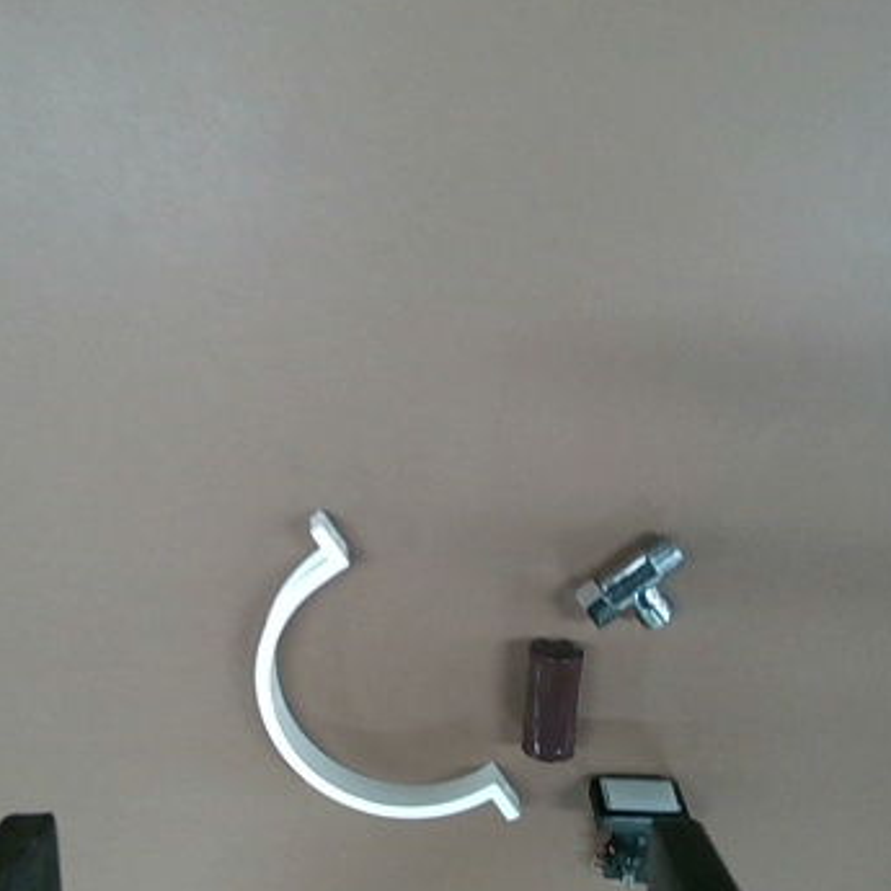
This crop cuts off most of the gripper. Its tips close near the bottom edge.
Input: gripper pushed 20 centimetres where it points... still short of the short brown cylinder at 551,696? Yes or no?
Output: Yes.
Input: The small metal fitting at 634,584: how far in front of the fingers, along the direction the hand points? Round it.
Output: 36 centimetres.
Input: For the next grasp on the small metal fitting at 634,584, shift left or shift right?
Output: Right.
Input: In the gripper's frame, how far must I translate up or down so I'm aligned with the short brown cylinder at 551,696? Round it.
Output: Down by 8 centimetres.
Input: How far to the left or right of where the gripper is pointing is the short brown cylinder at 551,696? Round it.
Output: Right by 8 centimetres.
